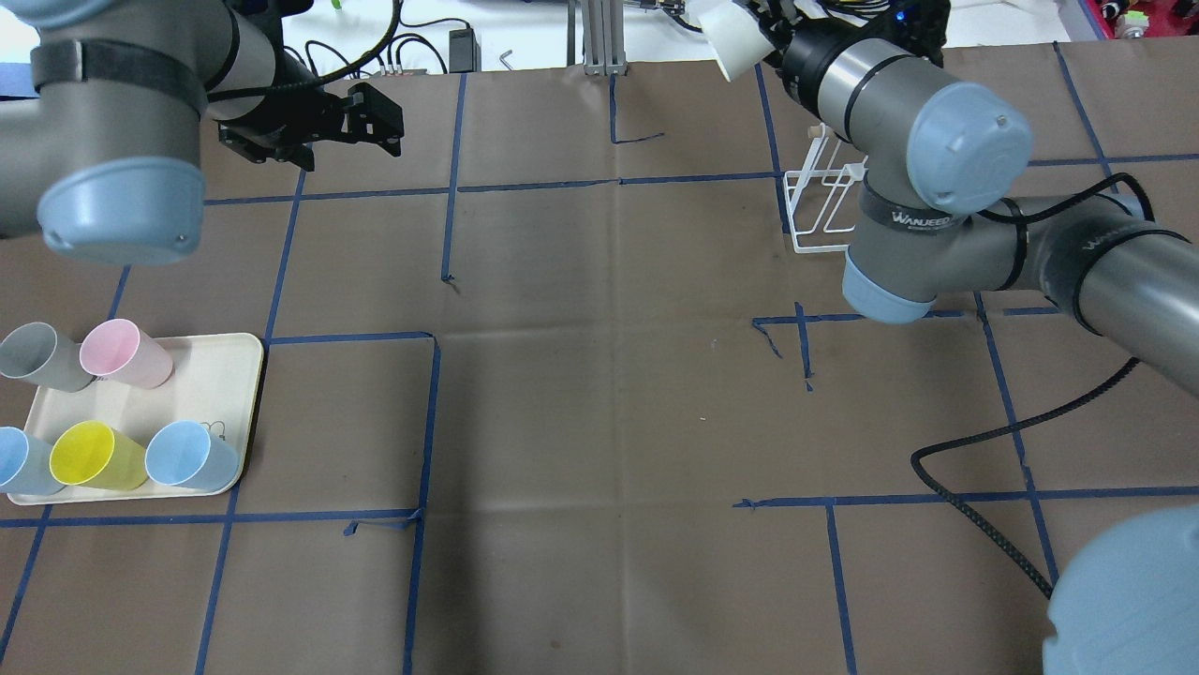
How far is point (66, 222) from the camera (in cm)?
33.9
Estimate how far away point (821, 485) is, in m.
0.785
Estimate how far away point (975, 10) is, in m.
1.201
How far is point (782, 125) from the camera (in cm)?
100.6
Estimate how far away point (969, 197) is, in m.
0.438
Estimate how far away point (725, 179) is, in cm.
97.3
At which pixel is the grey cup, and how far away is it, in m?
(33, 352), 0.861 m
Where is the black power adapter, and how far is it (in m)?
(465, 54), 1.193 m
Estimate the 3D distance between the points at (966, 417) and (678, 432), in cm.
35.3
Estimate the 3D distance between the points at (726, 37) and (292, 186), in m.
0.715
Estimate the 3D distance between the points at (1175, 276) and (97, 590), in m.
1.074
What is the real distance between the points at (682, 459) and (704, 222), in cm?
34.9
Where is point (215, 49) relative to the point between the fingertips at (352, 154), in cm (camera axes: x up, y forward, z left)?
0.4, -22.8, 0.1
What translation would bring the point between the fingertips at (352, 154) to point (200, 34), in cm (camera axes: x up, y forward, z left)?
0.6, -24.3, 0.1
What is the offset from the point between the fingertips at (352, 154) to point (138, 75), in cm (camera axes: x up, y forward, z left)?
-3.8, -29.1, 0.6
